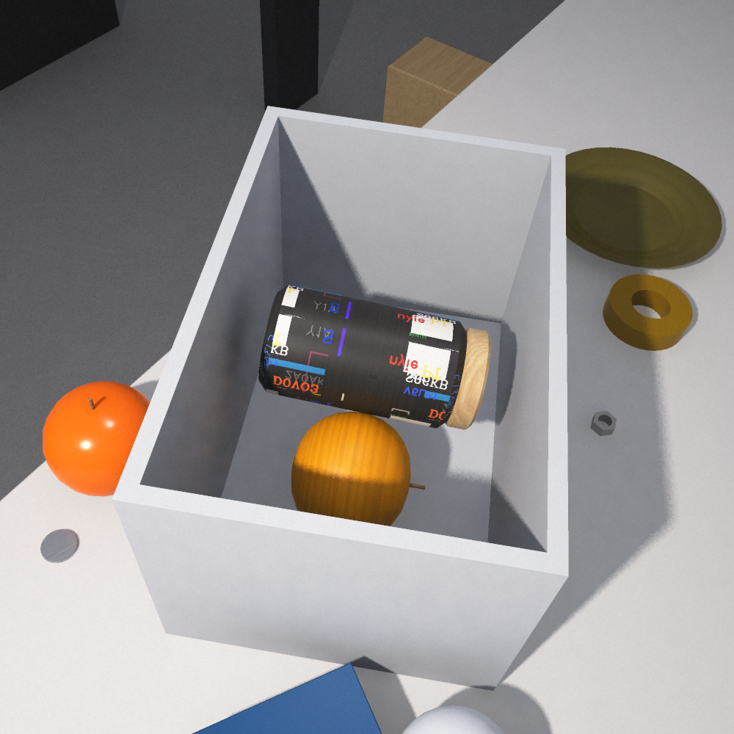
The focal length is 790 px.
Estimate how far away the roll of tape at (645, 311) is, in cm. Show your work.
Real size ≈ 6.6 cm
Edge pixels: (609, 293), (685, 331)
Size in the image = √((685 - 609)² + (331 - 293)²) = 85 px
Depth = focal length · real size / size in the image = 790 · 6.6 / 85 = 61.3 cm
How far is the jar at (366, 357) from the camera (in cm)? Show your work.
Real size ≈ 13.4 cm
Edge pixels: (265, 335), (485, 383)
Size in the image = √((485 - 265)² + (383 - 335)²) = 225 px
Depth = focal length · real size / size in the image = 790 · 13.4 / 225 = 47.0 cm
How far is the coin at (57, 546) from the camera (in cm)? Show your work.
Real size ≈ 2.3 cm
Edge pixels: (40, 546), (77, 546)
Size in the image = 77 - 40 = 37 px
Depth = focal length · real size / size in the image = 790 · 2.3 / 37 = 49.1 cm
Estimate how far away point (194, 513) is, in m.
0.34
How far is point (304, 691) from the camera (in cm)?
42.7
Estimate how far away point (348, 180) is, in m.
0.56
